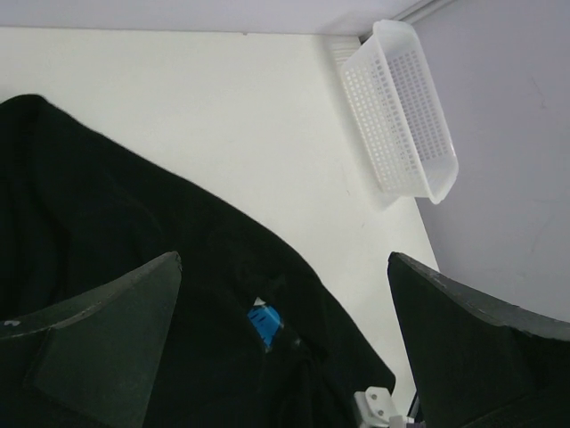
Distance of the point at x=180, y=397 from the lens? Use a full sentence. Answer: The z-distance from the camera to the point at x=180, y=397 is 30.8cm.
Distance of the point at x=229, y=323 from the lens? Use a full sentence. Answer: The z-distance from the camera to the point at x=229, y=323 is 34.3cm.
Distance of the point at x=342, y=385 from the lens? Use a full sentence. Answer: The z-distance from the camera to the point at x=342, y=385 is 48.1cm.
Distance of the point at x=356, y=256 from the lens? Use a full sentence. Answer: The z-distance from the camera to the point at x=356, y=256 is 60.2cm.
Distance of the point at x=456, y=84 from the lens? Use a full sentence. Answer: The z-distance from the camera to the point at x=456, y=84 is 76.9cm.
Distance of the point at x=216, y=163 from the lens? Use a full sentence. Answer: The z-distance from the camera to the point at x=216, y=163 is 40.8cm.
